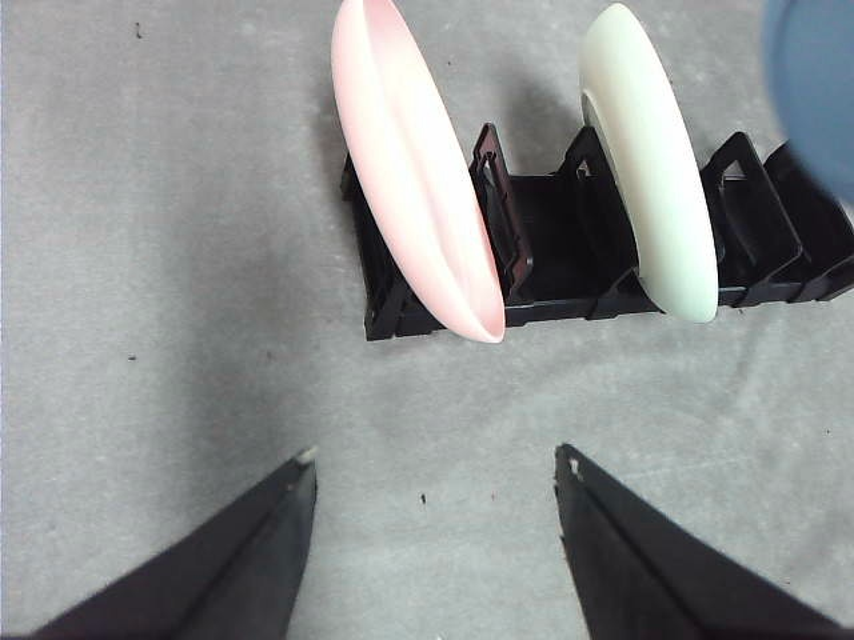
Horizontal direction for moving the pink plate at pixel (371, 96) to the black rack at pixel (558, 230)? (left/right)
right
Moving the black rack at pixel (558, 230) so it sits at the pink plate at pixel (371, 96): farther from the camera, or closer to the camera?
closer
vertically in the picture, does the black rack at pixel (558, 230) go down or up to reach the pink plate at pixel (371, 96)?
up
